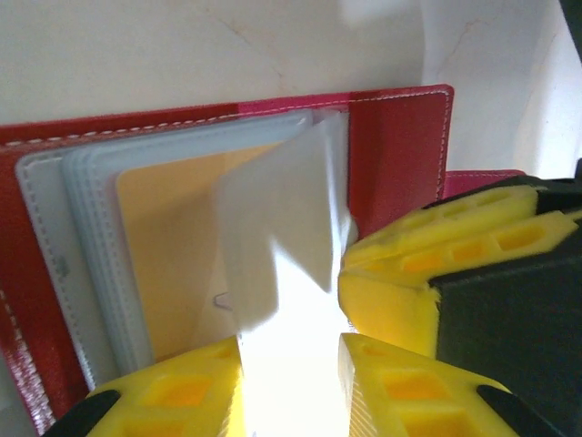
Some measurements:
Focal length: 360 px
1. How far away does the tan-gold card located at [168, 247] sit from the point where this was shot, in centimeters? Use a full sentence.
The range from the camera to the tan-gold card located at [168, 247] is 8.4 cm.
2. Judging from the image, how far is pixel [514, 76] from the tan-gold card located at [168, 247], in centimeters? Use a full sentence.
Measured in 3D, the distance from pixel [514, 76] to the tan-gold card located at [168, 247] is 21.5 cm.
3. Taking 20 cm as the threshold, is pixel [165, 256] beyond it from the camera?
no
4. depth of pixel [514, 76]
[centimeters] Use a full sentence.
In this image, the depth of pixel [514, 76] is roughly 20.2 cm.
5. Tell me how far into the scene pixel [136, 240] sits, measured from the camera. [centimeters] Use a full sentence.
The z-distance from the camera to pixel [136, 240] is 7.8 cm.
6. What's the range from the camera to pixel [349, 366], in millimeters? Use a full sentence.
The camera sees pixel [349, 366] at a depth of 79 mm.
